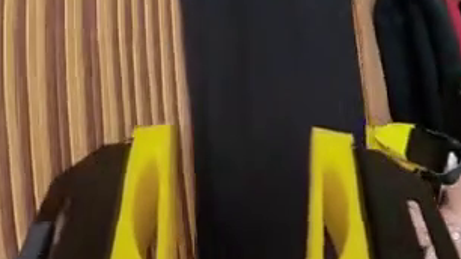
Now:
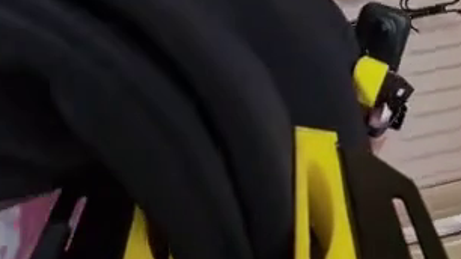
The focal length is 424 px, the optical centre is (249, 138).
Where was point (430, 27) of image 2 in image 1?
out of view
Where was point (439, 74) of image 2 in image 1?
out of view
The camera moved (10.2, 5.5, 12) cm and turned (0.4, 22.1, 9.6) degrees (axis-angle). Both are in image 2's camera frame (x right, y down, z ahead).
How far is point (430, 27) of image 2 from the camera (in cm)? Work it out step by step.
Match in image 1: out of view, so can't triangulate
Estimated depth: about 233.4 cm
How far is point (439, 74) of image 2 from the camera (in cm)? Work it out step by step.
Match in image 1: out of view, so can't triangulate
Estimated depth: about 238.1 cm
